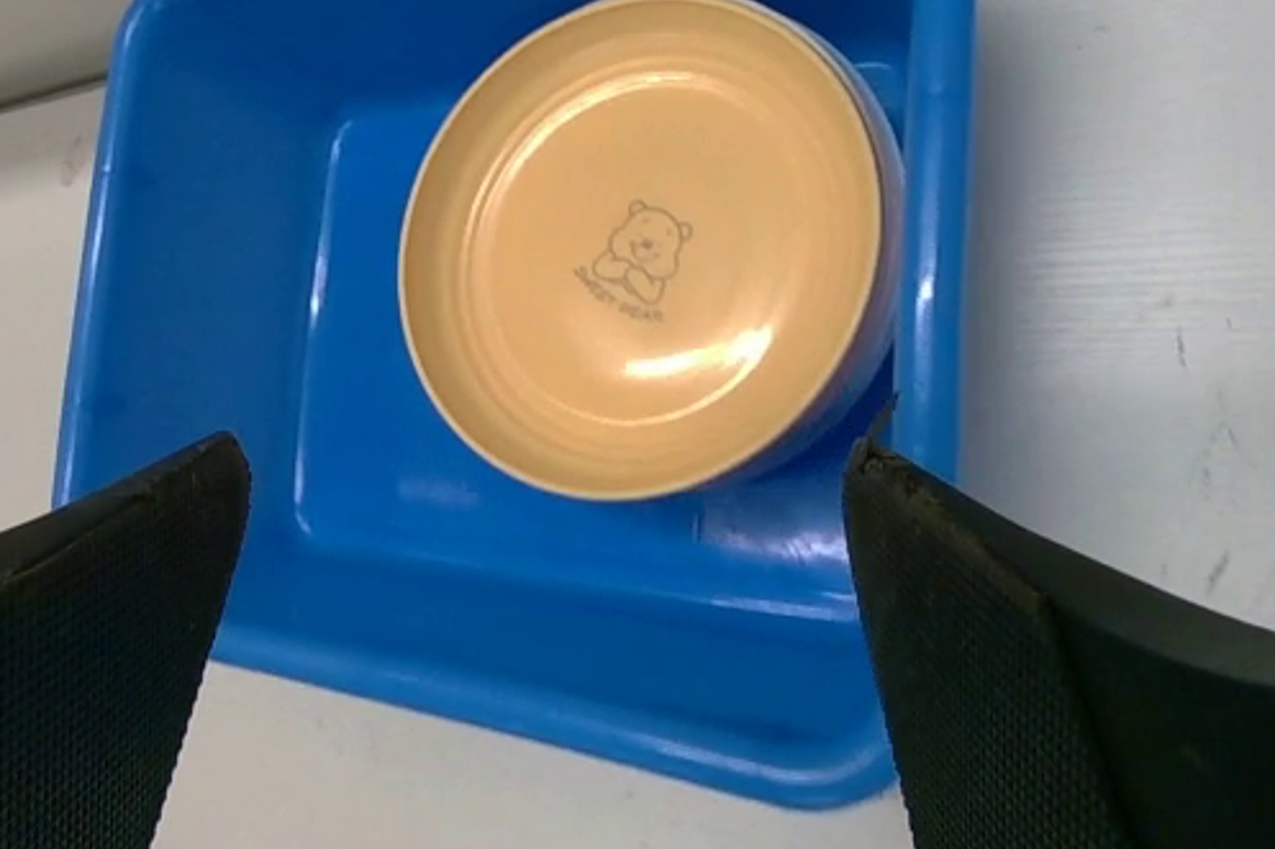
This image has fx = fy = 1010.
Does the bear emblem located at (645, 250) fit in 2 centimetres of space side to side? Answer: no
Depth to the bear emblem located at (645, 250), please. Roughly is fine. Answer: ~16 inches
